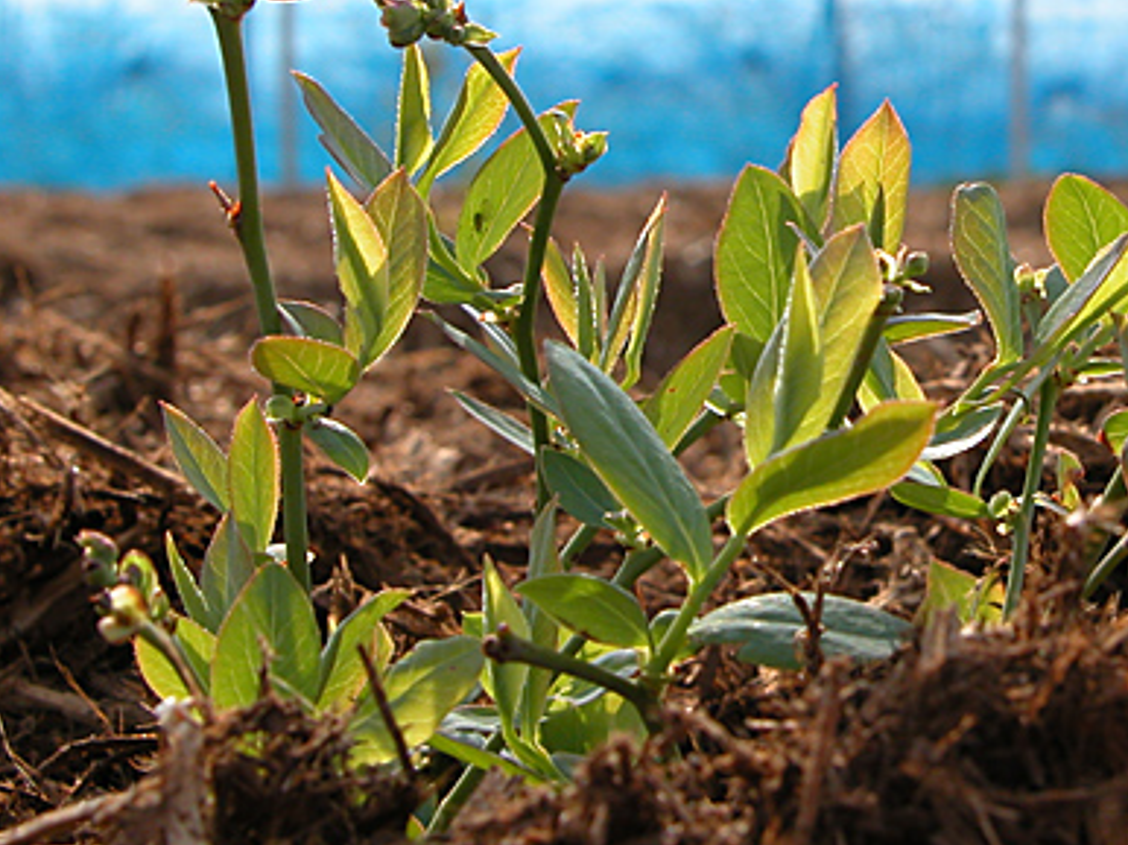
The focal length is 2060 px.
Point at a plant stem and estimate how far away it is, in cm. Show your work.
Pixel: (536, 238)
Endpoints: (483, 45), (542, 501)
Span in the image = sqrt((542 - 483)^2 + (501 - 45)^2) = 460 px
Real span: about 7.4 cm
Distance = focal length * real span / span in the image = 2060 * 7.4 / 460 = 33.1 cm
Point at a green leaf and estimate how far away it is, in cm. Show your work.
Pixel: (629, 457)
Endpoints: (547, 346), (705, 568)
Span in the image = sqrt((705 - 547)^2 + (568 - 346)^2) = 272 px
Real span: about 4.0 cm
Distance = focal length * real span / span in the image = 2060 * 4.0 / 272 = 30.3 cm
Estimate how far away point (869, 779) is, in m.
0.292
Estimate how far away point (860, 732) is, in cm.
29.4
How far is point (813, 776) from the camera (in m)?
0.285
